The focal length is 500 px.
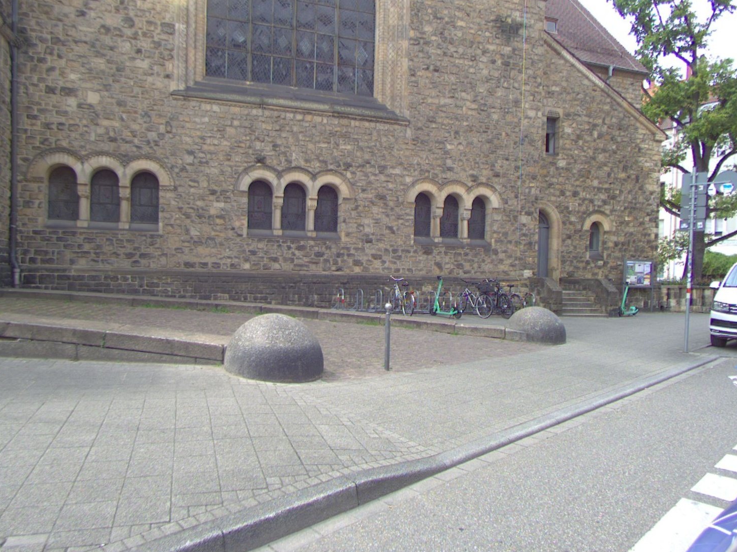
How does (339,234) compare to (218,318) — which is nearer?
(218,318)

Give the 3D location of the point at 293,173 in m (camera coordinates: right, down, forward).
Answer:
(-2.22, -2.90, 14.66)

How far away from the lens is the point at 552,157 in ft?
63.1

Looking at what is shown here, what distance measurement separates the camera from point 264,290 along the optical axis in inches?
564

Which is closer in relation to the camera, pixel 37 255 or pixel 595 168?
pixel 37 255

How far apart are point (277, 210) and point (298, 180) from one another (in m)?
1.14

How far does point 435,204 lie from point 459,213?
1050mm

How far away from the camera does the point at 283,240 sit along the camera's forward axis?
1460 centimetres

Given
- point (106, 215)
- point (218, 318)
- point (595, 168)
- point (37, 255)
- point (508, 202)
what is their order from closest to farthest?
point (218, 318) < point (37, 255) < point (106, 215) < point (508, 202) < point (595, 168)

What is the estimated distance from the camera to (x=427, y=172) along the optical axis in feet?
53.2

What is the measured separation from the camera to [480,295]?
15.1 m

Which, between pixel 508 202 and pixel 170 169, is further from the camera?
pixel 508 202

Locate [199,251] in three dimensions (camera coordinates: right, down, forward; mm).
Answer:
(-4761, -683, 13773)

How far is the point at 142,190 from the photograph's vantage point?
13.5 metres

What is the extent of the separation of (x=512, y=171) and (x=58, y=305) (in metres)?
14.1

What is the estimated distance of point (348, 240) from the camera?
604 inches

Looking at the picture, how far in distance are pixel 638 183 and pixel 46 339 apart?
69.0 ft

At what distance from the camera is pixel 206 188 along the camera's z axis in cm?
1379

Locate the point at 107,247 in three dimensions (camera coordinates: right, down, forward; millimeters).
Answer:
(-6988, -720, 12862)

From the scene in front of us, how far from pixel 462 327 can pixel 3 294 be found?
10.3 m

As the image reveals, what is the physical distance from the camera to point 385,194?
1564 cm

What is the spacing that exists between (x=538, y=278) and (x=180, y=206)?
1162 cm

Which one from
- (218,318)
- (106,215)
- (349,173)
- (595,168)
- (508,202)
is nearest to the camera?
(218,318)
